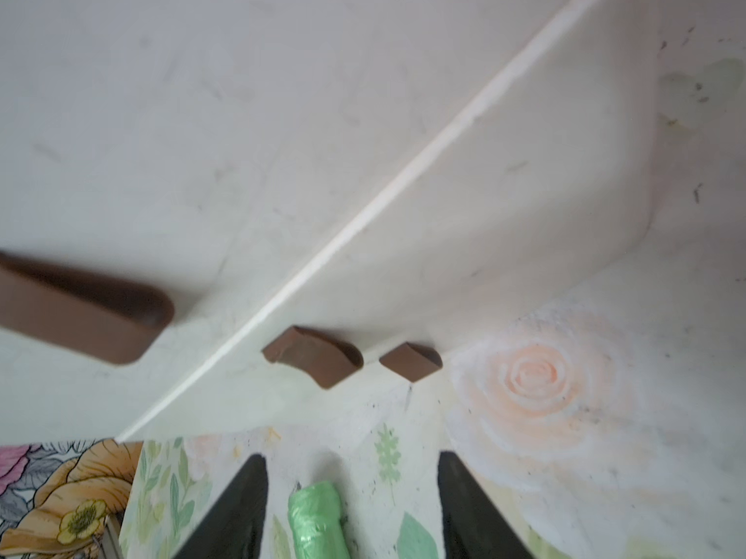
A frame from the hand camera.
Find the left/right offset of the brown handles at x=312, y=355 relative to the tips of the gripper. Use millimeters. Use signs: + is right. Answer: -15
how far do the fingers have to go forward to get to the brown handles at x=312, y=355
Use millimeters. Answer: 34
